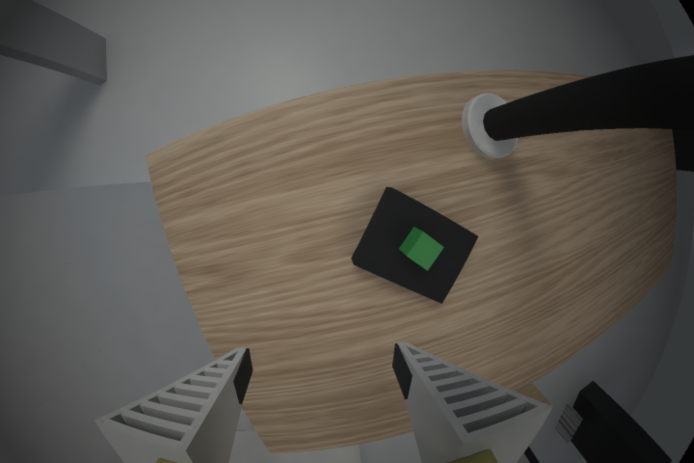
> What distance is point (161, 201) from the robot's fingertips (cm)? A rough figure will do.
33 cm
> Along the tool's pointing axis, how far past the tip is the block located at (421, 248) (cm)? A rough figure will do.
17 cm
> how far do my fingers have to go to hit the box located at (394, 232), each way
Measure in cm. A rough figure will do.
9 cm right, 2 cm up, 20 cm forward
> Lateral offset, tool tip to the block located at (421, 248) (cm)? A rough figure will do.
11 cm right
> From where the fingers are now, what move reaches point (491, 171)? Give all three directions. Measure in cm. A rough figure will do.
24 cm right, 10 cm up, 23 cm forward
> In this wrist-cam shot, is point (83, 401) on the left or the right side of the fingers?
Left
